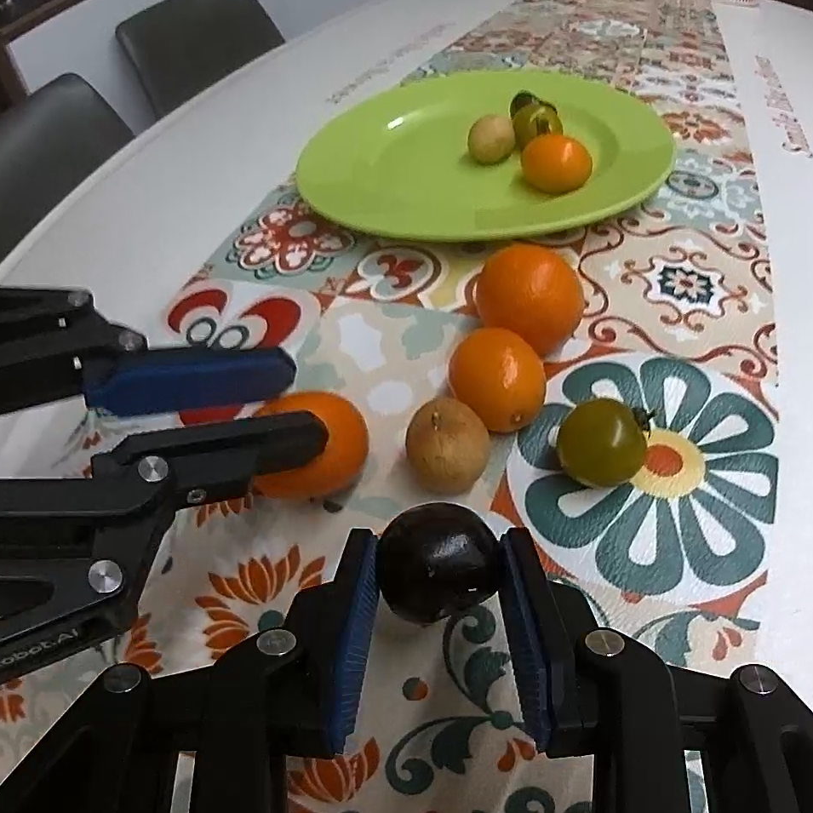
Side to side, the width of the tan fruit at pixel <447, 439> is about 2.7 centimeters.
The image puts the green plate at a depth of 29.2 centimeters.
